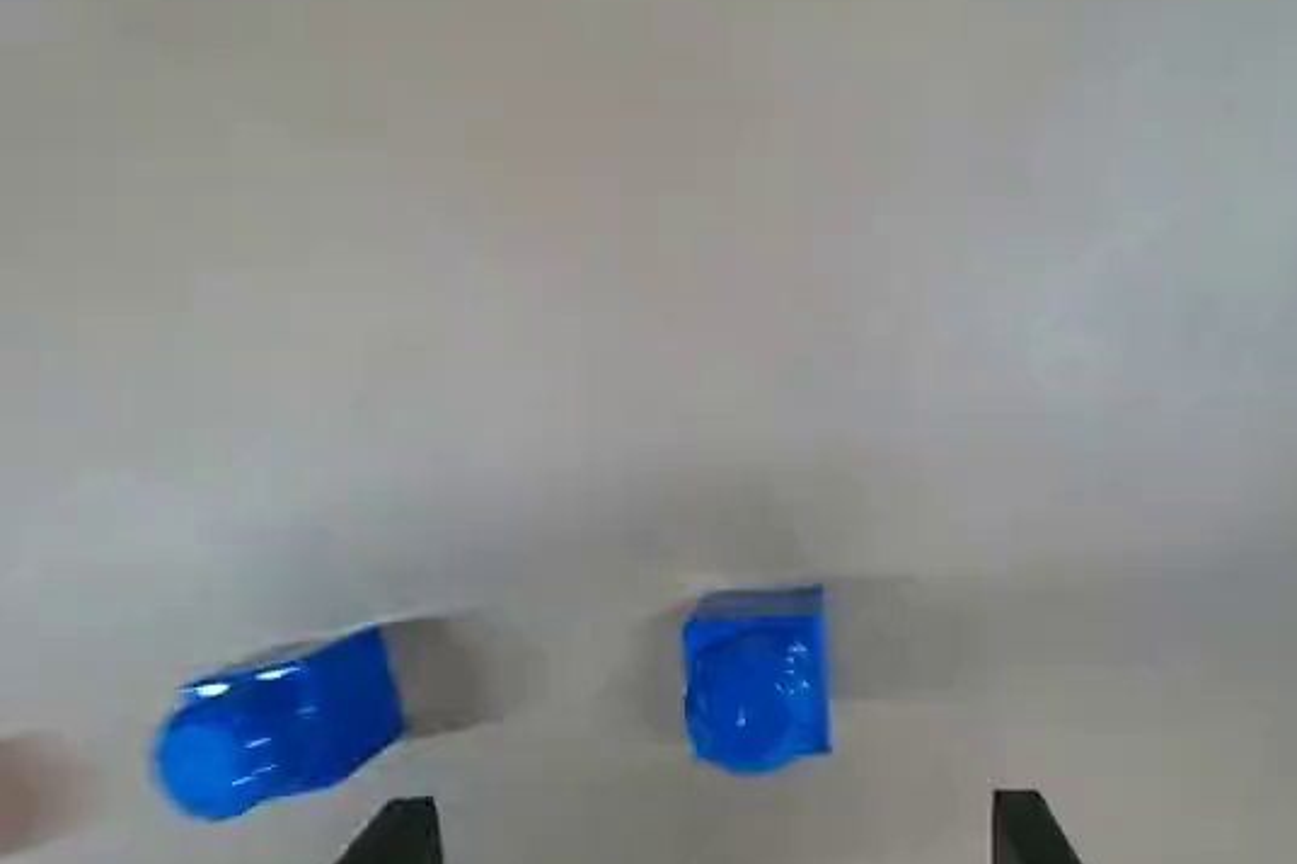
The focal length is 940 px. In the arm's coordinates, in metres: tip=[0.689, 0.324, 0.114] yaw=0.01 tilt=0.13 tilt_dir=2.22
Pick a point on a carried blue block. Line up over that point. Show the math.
Carried blue block: at (756, 703)
Spot straight below the gripper: (763, 699)
Error right in the picture ≈ -0.002 m
Error up in the picture ≈ -0.001 m
Picture right, in the arm's axes = (cos(yaw), sin(yaw)) = (cos(0.01), sin(0.01)) = (1.000, 0.010)
Picture up, in the arm's axes = (-sin(yaw), cos(yaw)) = (-0.010, 1.000)
Move = error right × picture right + error up × picture up = -0.002 × (1.000, 0.010) + (-0.001) × (-0.010, 1.000) = (-0.002, -0.001) m
New position = tip + move = (0.689, 0.324) + (-0.002, -0.001) = (0.687, 0.323) m
Length of the move = √((-0.002)² + (-0.001)²) = 0.002 m
Lined up already (within 0.02 m)? 0.002 < 0.02, so yes
